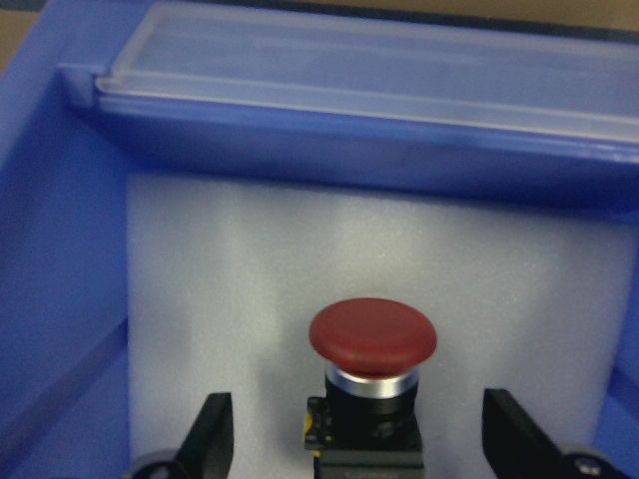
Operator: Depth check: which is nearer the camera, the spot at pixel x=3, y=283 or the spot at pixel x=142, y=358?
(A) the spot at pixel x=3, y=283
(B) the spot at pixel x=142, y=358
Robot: (A)
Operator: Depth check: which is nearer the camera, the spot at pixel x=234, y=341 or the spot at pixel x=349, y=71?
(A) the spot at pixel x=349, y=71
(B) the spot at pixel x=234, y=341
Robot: (A)
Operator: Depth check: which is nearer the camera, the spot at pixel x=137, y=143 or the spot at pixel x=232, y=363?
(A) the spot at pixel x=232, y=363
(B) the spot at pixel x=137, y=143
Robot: (B)
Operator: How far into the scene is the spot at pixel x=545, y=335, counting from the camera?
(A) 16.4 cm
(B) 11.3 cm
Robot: (A)
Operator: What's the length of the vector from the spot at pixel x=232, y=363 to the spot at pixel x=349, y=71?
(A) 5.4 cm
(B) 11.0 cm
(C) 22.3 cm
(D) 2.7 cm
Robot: (B)
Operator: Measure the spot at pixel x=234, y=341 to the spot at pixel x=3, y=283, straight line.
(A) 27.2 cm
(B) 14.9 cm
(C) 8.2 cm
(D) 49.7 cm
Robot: (C)
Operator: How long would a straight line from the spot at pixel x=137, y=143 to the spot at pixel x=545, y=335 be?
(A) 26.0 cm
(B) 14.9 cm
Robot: (B)
